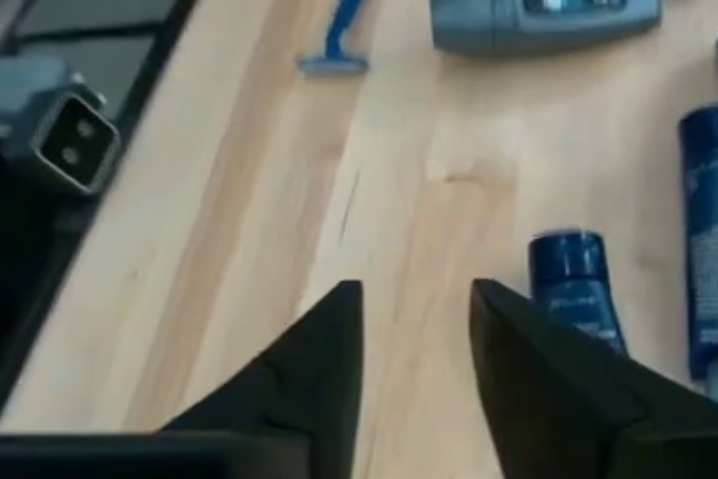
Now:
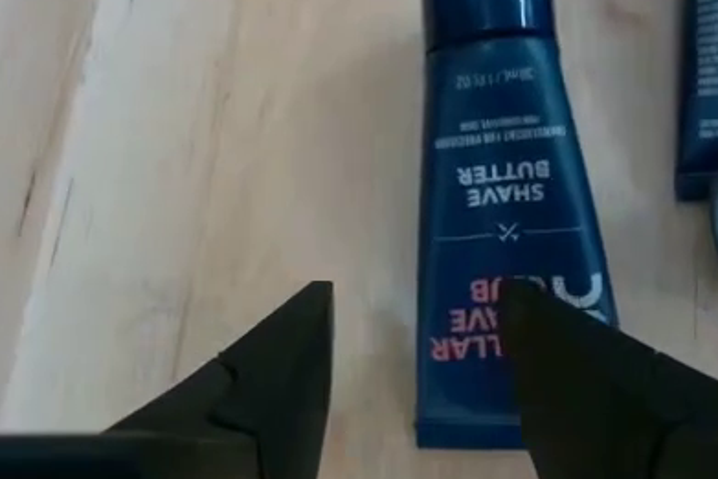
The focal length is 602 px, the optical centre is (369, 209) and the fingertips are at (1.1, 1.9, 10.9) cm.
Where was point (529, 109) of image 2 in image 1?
[593, 319]
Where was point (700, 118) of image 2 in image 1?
[701, 330]
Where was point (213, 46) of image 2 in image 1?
[393, 269]
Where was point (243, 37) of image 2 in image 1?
[413, 264]
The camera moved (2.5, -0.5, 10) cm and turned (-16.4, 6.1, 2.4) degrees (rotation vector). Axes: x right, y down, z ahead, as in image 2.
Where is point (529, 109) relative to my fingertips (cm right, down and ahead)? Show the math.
Match in image 1: (593, 319)
Lens distortion: small, but the point shifts too little to triangulate reliably
Depth by eye ≈ 11.9 cm
Right of the camera = (x − centre x) × depth / focal length = (529 − 369) × 11.9 / 602 = 3.2 cm
Down from the camera = (y − centre y) × depth / focal length = (109 − 209) × 11.9 / 602 = -2.0 cm
Offset = (right, down, depth) − fingertips = (3.2, -2.0, 11.9) − (1.1, 1.9, 10.9) = (2.1, -3.9, 1.0) cm
Between the fingers? no
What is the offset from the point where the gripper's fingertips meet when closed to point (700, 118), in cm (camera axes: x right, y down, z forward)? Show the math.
Match in image 1: (701, 330)
Lens distortion: small
With the camera's turn undone = (701, 330) rotated by (16.4, -6.1, -2.4) degrees = (619, 142)
Disparity in x = 619 − 700 = -81 px
Pixels from centre = 619 − 369 = 250 px
Depth = (focal length × move right − pixels from centre × move ahead) / disparity = (602 × 2.5 − 250 × 10) / (-81) = (1505 − 2500) / (-81) = -995 / (-81) = 12.3 cm
Right of the camera = (x − centre x) × depth / focal length = (700 − 369) × 12.3 / 602 = 6.8 cm
Down from the camera = (y − centre y) × depth / focal length = (118 − 209) × 12.3 / 602 = -1.9 cm
Offset = (right, down, depth) − fingertips = (6.8, -1.9, 12.3) − (1.1, 1.9, 10.9) = (5.7, -3.8, 1.4) cm
Between the fingers? no
